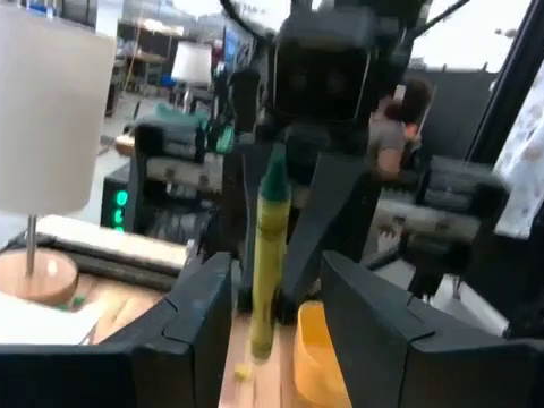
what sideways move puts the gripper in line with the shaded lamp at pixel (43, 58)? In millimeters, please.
Roughly 245 millimeters left for the shaded lamp at pixel (43, 58).
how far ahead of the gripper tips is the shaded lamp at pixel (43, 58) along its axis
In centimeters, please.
Estimated 35.6 centimeters.
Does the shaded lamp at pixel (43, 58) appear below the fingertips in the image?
No.
